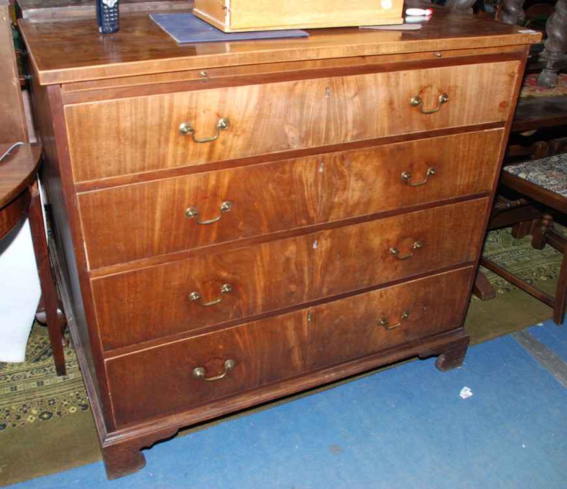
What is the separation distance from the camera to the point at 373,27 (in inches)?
59.4

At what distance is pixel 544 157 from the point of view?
2.46 m

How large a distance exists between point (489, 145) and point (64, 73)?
1.14m

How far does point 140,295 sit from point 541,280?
1888 mm

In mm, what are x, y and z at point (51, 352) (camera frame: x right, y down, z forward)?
(-831, 385, 2080)

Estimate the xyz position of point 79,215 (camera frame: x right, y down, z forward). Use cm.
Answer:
(-44, -6, 125)

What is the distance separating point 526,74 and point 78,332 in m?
2.08

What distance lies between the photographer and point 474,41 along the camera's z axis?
1445 mm

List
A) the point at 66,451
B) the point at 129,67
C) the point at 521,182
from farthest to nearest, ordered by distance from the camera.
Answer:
the point at 521,182
the point at 66,451
the point at 129,67

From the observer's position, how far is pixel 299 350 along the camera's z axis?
174 cm

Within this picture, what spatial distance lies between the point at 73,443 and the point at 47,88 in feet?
3.63

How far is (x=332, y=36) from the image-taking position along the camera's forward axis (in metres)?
1.41

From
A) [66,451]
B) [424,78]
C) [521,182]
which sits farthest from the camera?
[521,182]

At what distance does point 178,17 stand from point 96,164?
0.57 m

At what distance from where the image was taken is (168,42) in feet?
4.34

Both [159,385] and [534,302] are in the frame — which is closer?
[159,385]

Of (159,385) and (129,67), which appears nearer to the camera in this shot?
(129,67)

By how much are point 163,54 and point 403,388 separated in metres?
1.36

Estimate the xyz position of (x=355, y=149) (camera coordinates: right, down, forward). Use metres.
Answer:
(0.18, -0.24, 1.47)

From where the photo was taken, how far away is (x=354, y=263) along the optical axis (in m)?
1.66

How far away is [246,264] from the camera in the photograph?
4.95ft

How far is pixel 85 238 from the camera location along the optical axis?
4.22 ft

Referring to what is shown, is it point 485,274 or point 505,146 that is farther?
point 485,274
